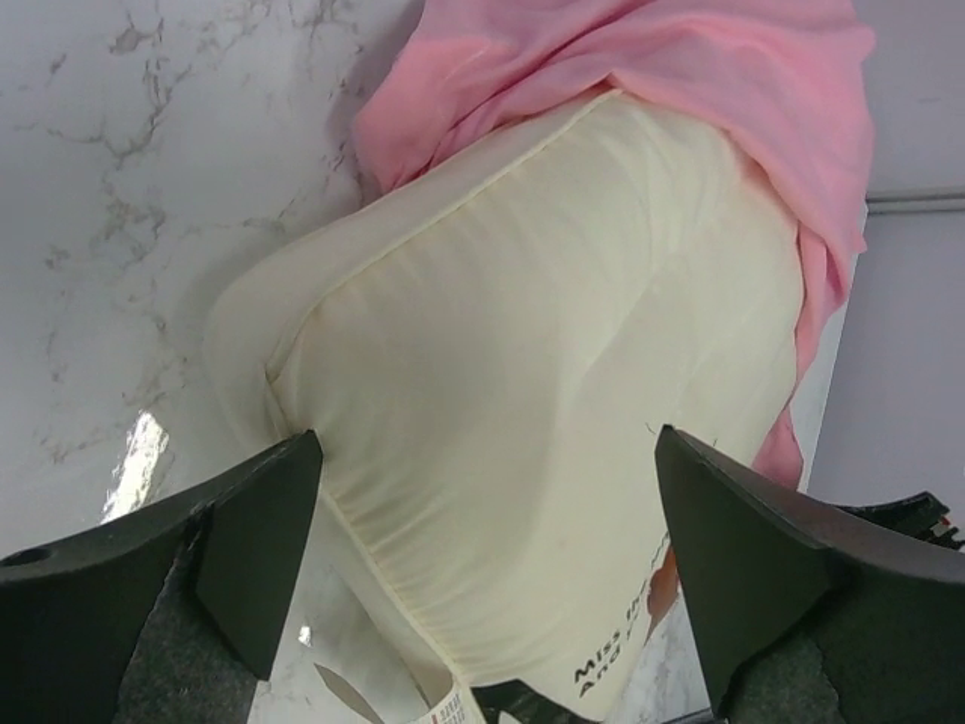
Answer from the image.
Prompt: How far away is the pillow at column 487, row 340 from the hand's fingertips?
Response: 40 millimeters

